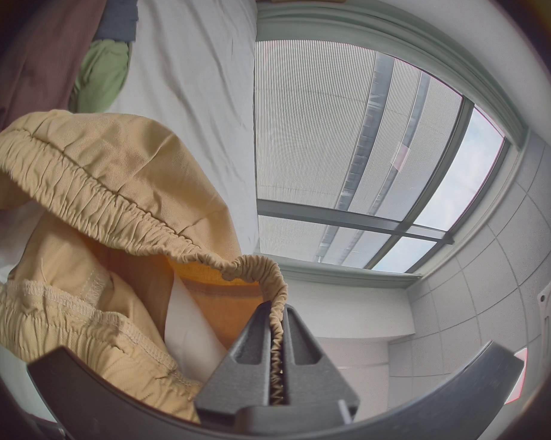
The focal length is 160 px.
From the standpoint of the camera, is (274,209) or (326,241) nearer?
(274,209)

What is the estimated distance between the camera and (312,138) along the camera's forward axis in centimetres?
108.1

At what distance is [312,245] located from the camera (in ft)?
5.93

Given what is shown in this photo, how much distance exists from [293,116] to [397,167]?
3.200ft

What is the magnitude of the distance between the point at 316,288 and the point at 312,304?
0.808 feet

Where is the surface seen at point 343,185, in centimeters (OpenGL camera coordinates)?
(61.3, 31.2, -132.2)

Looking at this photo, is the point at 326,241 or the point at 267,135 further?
the point at 326,241

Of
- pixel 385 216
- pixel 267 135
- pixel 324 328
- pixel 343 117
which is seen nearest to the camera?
pixel 343 117

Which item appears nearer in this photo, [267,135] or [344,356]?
[267,135]

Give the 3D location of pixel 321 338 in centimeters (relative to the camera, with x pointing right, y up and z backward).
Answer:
(61.5, -155.9, -167.9)

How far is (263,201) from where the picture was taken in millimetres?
1578

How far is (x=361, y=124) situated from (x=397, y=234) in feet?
3.97

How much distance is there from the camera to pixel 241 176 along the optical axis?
88.7cm

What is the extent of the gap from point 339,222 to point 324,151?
0.69 meters

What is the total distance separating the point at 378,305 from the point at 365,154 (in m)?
2.20

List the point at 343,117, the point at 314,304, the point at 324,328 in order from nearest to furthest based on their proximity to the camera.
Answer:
the point at 343,117 < the point at 324,328 < the point at 314,304

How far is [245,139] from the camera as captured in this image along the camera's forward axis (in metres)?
0.82

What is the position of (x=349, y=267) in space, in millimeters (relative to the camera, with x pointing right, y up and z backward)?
(1007, -634, -1927)

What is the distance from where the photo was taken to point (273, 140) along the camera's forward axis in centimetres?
112.9

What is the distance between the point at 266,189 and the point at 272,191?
5.6cm

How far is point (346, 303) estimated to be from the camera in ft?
6.44

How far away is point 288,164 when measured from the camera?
1261mm

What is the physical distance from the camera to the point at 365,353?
1894mm
